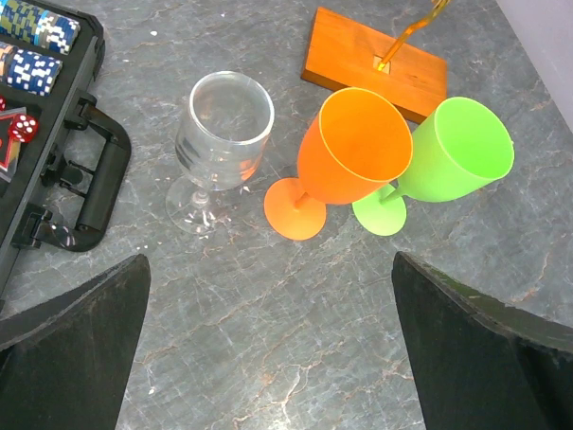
**Question:** Depth-wise, point (468,16) or point (466,410): which comes first?
**Answer:** Point (466,410).

**Question:** From the camera, how far is point (60,327)?
**Answer:** 84 millimetres.

**Question:** What is the depth value of point (567,134)?
**Answer:** 685 millimetres.

**Question:** distance from camera to point (35,392)?
**Answer:** 76 millimetres.

**Question:** How far away does point (365,27) sit from the point where this was shot?
**Answer:** 580 millimetres.

**Question:** Looking at this photo, what's the depth of point (444,133)?
**Answer:** 403 millimetres.

